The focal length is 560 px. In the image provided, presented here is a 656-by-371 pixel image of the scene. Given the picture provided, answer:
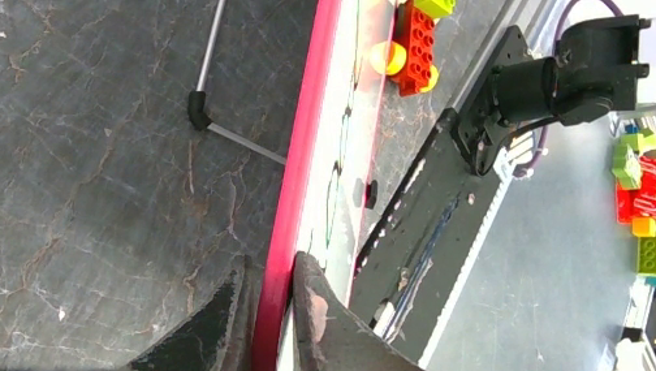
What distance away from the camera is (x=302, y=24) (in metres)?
0.441

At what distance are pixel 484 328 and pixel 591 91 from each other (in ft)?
0.832

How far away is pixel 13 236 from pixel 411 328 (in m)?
0.345

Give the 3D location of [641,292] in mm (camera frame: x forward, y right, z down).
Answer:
(939, 499, 172)

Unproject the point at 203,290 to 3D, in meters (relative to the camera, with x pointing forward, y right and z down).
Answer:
(0.359, -0.081, 0.068)

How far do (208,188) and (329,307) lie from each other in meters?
0.273

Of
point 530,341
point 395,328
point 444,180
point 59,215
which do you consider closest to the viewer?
point 59,215

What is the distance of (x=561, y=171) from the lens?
2.488 ft

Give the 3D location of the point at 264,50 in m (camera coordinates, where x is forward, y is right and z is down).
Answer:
(0.410, -0.047, -0.099)

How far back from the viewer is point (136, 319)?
323 mm

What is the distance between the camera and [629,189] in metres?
0.906

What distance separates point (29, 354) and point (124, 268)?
2.66 inches

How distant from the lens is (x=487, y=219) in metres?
0.615

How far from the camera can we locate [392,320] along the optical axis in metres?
0.490

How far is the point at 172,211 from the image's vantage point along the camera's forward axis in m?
0.345

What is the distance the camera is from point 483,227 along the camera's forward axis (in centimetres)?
60.8

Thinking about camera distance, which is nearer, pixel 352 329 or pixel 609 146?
pixel 352 329

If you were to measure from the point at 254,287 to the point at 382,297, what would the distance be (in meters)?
0.364

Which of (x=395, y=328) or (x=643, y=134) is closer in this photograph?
(x=395, y=328)

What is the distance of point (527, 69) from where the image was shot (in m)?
0.597

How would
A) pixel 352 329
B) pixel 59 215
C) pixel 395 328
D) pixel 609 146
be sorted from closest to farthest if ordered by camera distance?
pixel 352 329 < pixel 59 215 < pixel 395 328 < pixel 609 146

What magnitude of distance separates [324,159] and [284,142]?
259 mm
